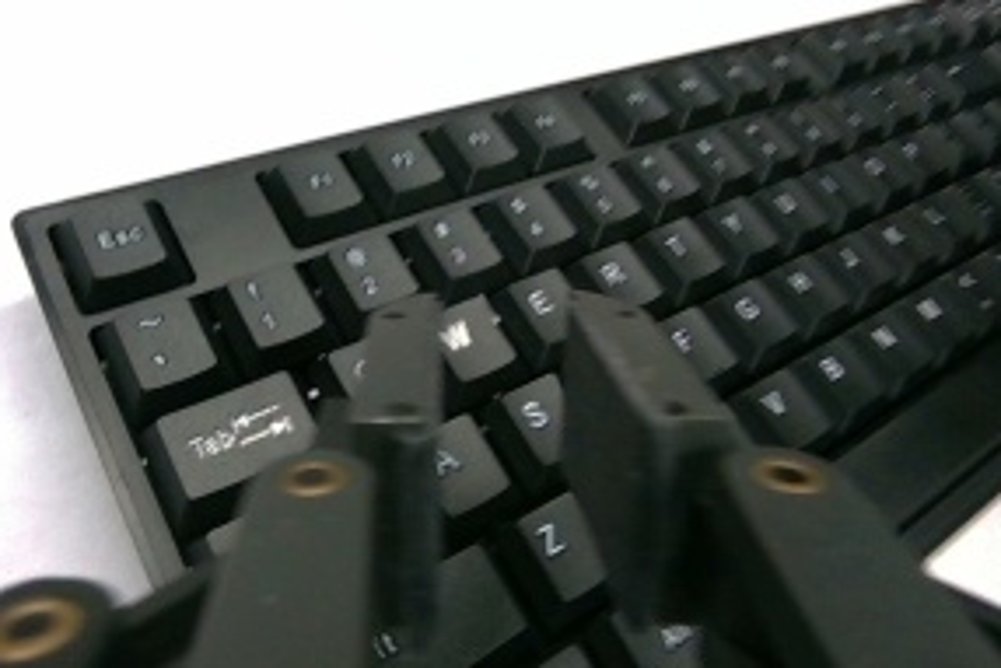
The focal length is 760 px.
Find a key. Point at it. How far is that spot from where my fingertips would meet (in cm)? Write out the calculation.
Where the fingertips would meet: pixel (505, 354), depth ≈ 11.4 cm
Key: pixel (124, 264), depth ≈ 12.6 cm
Forward = object depth − fingertip depth = 12.6 − 11.4 = 1.2 cm
Right of the fingertips ≈ -6.2 cm
Down from the fingertips ≈ -1.4 cm
Distance = √(forward² + right² + down²) = √(1.2² + (-6.2)² + (-1.4)²) = 6.5 cm
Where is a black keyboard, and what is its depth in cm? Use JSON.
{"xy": [852, 190], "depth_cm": 18.8}
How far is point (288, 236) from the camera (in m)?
0.143
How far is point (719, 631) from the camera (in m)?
0.070
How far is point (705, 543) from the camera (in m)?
0.071
